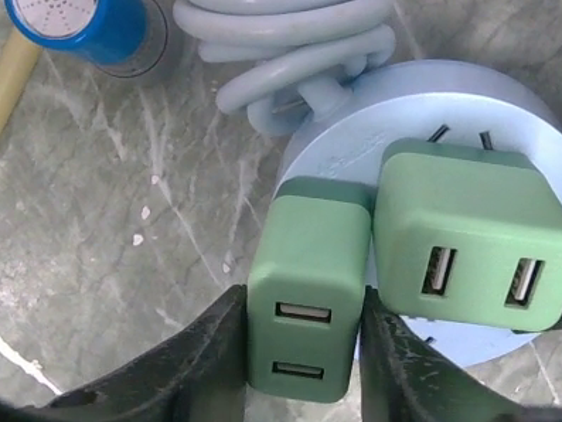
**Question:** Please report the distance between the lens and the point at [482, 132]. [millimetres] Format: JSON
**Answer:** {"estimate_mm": 142}

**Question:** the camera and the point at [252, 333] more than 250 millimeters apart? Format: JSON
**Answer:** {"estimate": false}

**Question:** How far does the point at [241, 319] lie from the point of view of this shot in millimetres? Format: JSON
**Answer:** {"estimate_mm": 127}

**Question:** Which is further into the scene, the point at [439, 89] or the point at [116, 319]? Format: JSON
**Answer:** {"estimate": "point at [116, 319]"}

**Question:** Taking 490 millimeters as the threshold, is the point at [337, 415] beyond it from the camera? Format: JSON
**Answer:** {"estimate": false}

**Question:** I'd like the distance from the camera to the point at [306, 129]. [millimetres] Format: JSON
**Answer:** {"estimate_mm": 158}

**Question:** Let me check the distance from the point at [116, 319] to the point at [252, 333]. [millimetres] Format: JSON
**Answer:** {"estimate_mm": 112}

